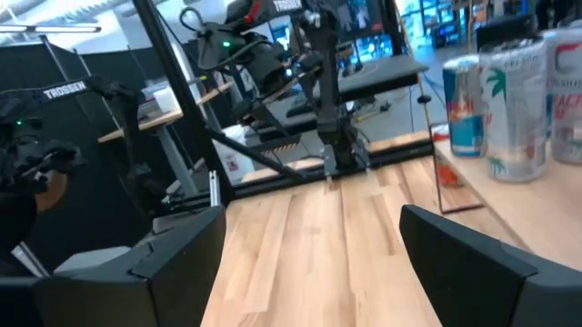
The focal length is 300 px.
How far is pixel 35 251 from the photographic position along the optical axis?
189.4 cm

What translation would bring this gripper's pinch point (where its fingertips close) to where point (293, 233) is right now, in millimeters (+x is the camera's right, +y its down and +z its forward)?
(1, 131, 534)

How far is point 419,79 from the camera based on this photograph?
3.583ft

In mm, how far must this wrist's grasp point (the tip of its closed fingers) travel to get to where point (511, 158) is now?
325

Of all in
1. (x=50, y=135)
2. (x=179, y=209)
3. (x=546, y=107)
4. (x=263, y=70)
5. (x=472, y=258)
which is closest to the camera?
(x=472, y=258)

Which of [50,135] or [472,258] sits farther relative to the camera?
[50,135]

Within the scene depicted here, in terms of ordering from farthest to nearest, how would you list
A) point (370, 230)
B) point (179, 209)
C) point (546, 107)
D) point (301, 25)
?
point (179, 209) → point (301, 25) → point (370, 230) → point (546, 107)

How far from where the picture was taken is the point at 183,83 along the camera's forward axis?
76.2 centimetres

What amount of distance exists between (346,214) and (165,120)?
2125 millimetres

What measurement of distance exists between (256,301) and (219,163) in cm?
43.8

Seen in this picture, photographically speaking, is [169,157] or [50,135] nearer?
[50,135]

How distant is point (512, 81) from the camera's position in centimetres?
29.3

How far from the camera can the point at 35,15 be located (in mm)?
3645

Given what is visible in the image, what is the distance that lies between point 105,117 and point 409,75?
7.958 feet

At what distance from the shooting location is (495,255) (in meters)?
0.066

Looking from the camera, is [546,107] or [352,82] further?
[352,82]

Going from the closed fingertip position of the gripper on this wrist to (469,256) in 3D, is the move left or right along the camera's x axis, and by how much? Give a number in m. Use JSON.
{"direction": "right", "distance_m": 0.035}

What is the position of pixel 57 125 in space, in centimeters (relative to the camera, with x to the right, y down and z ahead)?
(-166.7, -28.9, 210.3)

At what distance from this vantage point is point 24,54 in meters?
2.019

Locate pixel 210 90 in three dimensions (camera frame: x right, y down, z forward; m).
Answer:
(-0.857, -0.833, 3.246)

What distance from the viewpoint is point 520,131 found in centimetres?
30.9

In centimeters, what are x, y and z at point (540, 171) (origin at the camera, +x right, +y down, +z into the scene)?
(28.5, 0.6, 32.8)

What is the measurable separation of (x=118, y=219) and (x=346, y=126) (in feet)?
7.726

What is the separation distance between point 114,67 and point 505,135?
3.631m

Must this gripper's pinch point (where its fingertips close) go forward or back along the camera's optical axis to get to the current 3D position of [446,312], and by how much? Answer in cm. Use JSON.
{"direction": "back", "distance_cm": 2.7}

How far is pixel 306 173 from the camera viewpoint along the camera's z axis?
844 mm

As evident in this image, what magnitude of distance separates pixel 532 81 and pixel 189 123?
2.348 ft
